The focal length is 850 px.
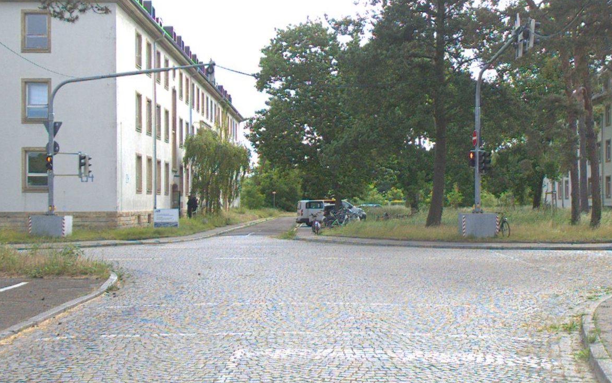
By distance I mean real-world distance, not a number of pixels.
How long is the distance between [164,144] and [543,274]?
4261cm

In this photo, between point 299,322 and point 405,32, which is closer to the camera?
point 299,322

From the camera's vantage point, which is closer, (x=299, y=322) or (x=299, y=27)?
(x=299, y=322)

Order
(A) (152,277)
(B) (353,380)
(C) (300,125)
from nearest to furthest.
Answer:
(B) (353,380), (A) (152,277), (C) (300,125)

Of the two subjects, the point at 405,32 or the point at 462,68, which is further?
the point at 462,68

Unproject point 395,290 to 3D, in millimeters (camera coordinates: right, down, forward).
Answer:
(1609, 1693, 15108)

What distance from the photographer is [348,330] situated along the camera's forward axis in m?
10.3

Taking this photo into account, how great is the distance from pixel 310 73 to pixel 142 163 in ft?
41.6

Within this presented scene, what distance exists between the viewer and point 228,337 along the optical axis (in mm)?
9899

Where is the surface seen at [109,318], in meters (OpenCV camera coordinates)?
(-2.76, 1.71, 12.09)

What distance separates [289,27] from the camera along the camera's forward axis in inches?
2233

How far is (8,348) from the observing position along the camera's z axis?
1011 centimetres

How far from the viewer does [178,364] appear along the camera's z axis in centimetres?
837

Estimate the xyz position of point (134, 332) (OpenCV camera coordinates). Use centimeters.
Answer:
(-212, 166, 1058)

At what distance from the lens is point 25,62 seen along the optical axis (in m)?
45.4

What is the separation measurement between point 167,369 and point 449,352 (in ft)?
9.80

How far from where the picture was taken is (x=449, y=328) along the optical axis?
10.6 metres

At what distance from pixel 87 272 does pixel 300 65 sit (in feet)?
124

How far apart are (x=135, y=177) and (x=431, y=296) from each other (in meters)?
37.3

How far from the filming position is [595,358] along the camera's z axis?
8.63 metres

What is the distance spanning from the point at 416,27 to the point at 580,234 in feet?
38.5

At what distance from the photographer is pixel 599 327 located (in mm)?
9988

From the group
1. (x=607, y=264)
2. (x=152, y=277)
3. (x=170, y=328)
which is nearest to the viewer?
(x=170, y=328)
